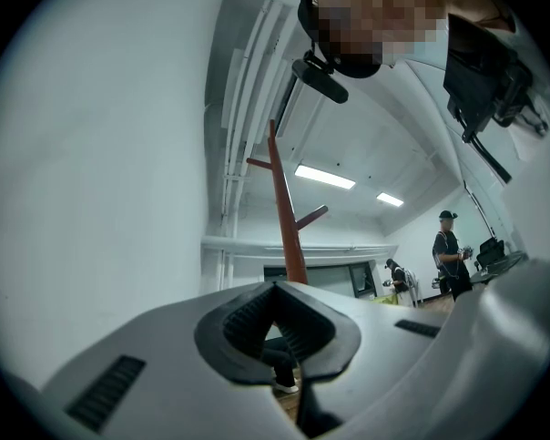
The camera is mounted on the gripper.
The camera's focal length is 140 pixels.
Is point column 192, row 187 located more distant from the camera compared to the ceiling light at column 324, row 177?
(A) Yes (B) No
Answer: B
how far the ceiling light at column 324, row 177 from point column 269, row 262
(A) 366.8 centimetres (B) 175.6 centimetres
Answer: B
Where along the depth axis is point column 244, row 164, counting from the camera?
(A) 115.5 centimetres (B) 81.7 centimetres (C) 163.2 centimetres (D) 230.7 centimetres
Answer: C
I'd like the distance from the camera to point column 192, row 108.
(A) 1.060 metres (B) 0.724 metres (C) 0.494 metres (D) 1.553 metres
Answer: B
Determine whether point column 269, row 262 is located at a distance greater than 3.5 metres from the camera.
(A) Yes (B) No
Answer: B
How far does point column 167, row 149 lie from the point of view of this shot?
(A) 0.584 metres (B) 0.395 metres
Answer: A
